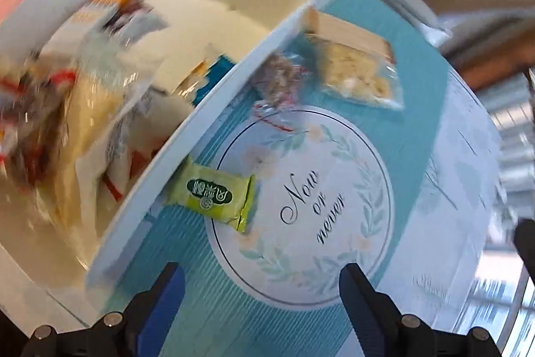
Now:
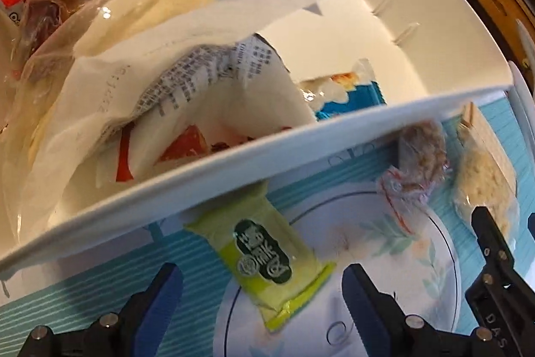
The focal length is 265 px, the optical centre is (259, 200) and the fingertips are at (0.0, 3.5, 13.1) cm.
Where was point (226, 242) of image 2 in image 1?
[187, 198]
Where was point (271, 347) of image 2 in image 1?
[253, 244]
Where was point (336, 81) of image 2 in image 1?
[196, 73]
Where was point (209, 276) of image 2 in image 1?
[192, 223]
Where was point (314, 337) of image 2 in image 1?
[274, 224]
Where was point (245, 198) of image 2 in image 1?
[184, 170]
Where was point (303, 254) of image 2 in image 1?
[232, 179]
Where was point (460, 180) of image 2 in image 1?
[320, 75]
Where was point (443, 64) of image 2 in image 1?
[268, 6]
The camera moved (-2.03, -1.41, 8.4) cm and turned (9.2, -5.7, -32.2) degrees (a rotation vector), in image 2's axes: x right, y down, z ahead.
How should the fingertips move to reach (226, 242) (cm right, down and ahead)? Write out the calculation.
Match in image 1: (187, 198)
Lens distortion: too large to triangulate
Depth ≈ 12.9 cm
Right of the camera = (x - centre x) * depth / focal length = (226 - 259) * 12.9 / 265 = -1.6 cm
Down from the camera = (y - centre y) * depth / focal length = (242 - 200) * 12.9 / 265 = 2.0 cm
From the fingertips = (right, down, depth) - fingertips = (-1.6, 2.0, 12.9) - (0.0, 3.5, 13.1) = (-1.6, -1.5, -0.2) cm
Between the fingers? maybe
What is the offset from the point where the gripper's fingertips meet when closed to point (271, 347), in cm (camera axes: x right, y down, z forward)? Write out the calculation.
Match in image 1: (253, 244)
Lens distortion: too large to triangulate
Depth ≈ 13.1 cm
Right of the camera ≈ 0.6 cm
Down from the camera ≈ 8.2 cm
From the fingertips = (right, down, depth) - fingertips = (0.6, 8.2, 13.1) - (0.0, 3.5, 13.1) = (0.6, 4.7, 0.0) cm
Between the fingers? no
